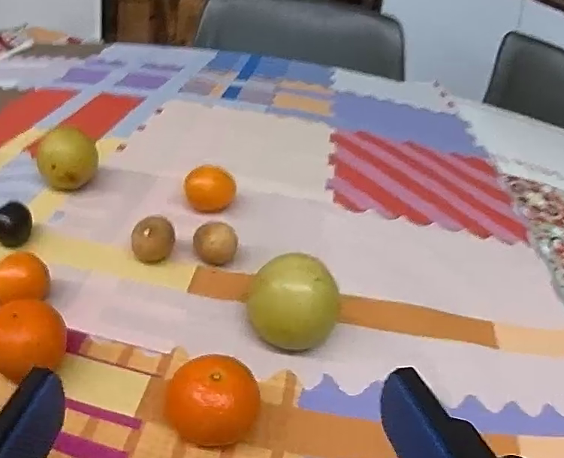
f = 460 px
Please report the distance between the lens and the spot at (85, 314). A rough figure will do.
23 cm
Estimate, in the real 3D scene, the distance from the spot at (540, 285) to the spot at (67, 228). A rough figure will do.
35 cm
How far away from the viewer does the spot at (9, 161) sit? A rough figure will do.
35 cm
Looking at this photo, what's the depth of the spot at (194, 206)? A rough figure will do.
32 cm
